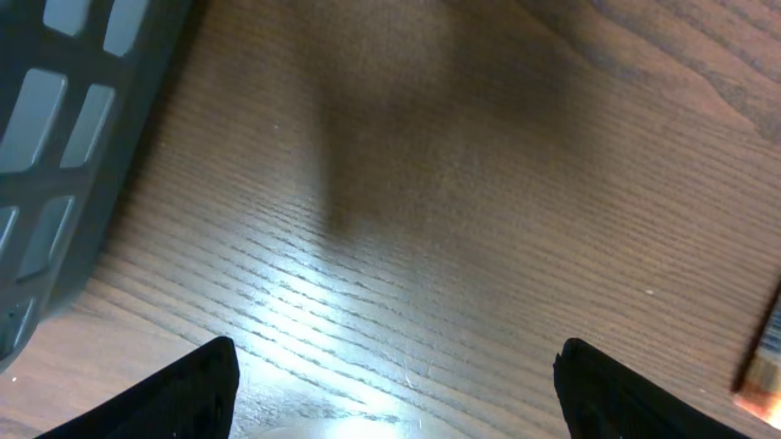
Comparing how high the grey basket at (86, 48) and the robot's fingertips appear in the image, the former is higher.
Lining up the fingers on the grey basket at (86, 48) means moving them 0.087 meters left and 0.067 meters up.
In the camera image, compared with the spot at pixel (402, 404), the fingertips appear higher.
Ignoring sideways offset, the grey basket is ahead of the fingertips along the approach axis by 0.052 meters.
